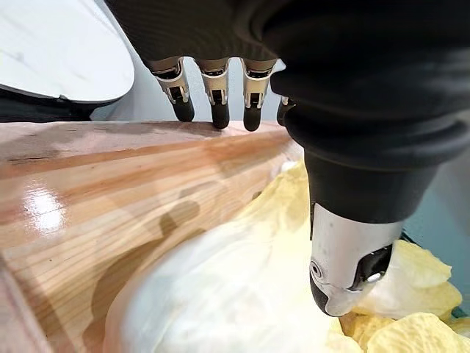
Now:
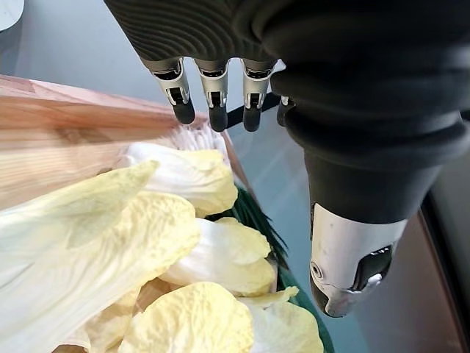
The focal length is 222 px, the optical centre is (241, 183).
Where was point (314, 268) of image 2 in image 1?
on the gripper
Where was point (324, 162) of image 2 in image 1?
on the gripper
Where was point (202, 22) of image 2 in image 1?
on the gripper
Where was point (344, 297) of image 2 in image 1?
on the gripper
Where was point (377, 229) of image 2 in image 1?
on the gripper
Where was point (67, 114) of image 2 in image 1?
[229, 148]
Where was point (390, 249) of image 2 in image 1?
on the gripper
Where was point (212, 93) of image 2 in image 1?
on the gripper
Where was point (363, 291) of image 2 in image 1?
on the gripper
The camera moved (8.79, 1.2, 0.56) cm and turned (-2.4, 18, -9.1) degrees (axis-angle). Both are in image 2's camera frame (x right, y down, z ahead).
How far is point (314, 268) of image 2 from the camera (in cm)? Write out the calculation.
Same point in image 1: it moves with the camera, so can't triangulate
Depth ≈ 9.6 cm
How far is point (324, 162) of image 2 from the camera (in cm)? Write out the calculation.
Same point in image 1: it moves with the camera, so can't triangulate
Depth ≈ 6.6 cm
